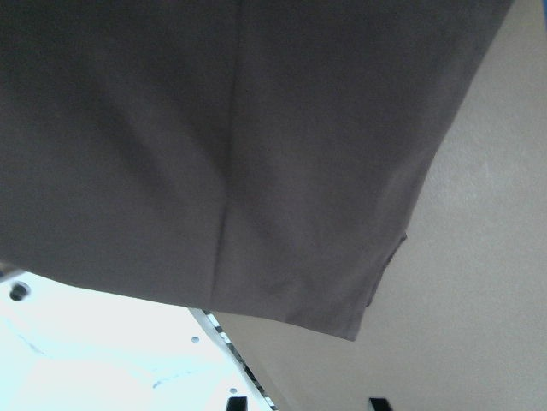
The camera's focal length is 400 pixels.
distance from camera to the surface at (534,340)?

Around 312 mm.

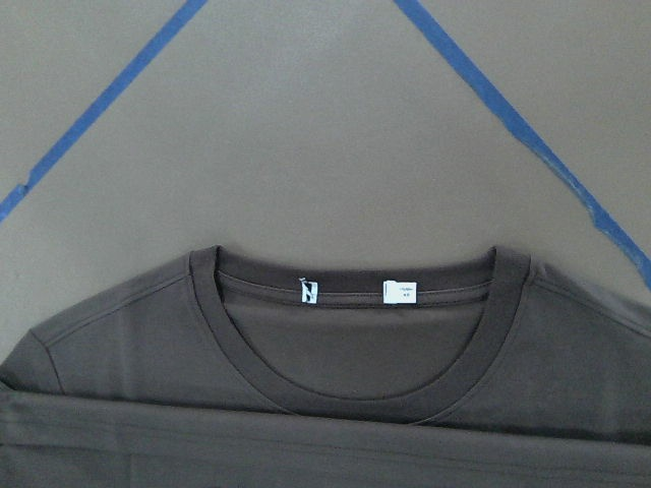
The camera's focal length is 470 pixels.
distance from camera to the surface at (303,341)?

Around 291 mm.

